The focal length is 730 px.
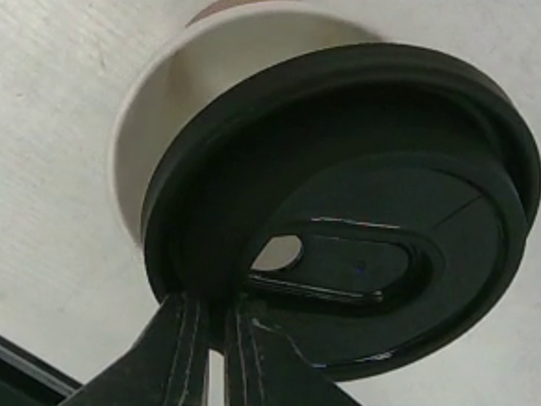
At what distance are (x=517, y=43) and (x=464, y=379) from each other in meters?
0.159

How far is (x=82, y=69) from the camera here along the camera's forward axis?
0.866ft

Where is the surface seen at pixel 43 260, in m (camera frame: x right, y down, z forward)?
(-0.095, 0.024, 0.301)

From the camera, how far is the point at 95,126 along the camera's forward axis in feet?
0.903

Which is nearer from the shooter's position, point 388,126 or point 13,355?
point 388,126

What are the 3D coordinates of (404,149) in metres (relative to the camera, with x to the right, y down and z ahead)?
(0.025, -0.010, 0.136)

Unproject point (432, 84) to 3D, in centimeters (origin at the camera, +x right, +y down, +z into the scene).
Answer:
(3.2, -2.3, 14.4)

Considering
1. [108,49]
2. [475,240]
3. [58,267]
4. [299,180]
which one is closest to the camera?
[299,180]

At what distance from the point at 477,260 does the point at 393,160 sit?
0.036 meters

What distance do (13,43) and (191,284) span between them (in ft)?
0.517

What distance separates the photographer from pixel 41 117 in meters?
0.271

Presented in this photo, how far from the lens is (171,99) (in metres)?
0.249

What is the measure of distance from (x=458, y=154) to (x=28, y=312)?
9.03 inches

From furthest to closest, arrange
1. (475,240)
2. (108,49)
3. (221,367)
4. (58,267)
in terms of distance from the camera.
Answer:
(221,367)
(58,267)
(108,49)
(475,240)

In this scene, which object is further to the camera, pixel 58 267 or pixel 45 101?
pixel 58 267

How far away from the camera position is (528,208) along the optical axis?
162 millimetres

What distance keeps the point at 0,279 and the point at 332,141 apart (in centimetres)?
21.4

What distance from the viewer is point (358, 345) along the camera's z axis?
0.557 ft

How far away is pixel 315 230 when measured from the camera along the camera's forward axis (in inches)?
5.60

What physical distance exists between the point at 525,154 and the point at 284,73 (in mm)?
55

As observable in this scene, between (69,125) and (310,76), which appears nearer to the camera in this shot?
(310,76)

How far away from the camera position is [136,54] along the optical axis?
10.36 inches

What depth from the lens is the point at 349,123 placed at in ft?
0.453
